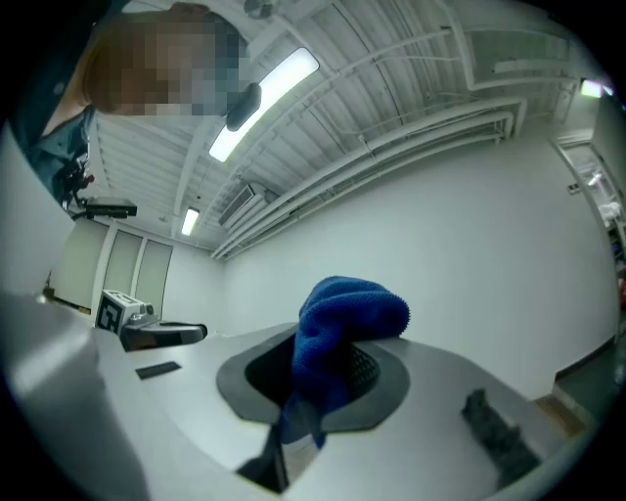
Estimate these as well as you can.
Query: So how far away from us is the surface at (x=350, y=131) in this picture?
Result: About 1.27 m from the camera.
Query: For this image, determine the depth of the surface at (x=241, y=175).
Result: Close to 1.85 m.
Query: please estimate depth for the surface at (x=259, y=196)
Result: 1.97 m from the camera.
